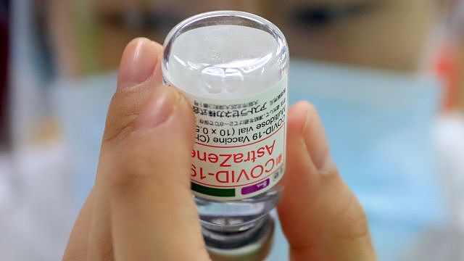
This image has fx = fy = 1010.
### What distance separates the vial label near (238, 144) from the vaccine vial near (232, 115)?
0.6 cm

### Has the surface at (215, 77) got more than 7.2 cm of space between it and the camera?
Yes

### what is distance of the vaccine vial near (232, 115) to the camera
17.3 cm

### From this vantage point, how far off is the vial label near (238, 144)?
17.6 cm

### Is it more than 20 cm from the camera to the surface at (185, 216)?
No

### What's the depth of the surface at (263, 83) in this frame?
17.6 cm

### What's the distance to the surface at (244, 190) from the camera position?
18.1 cm

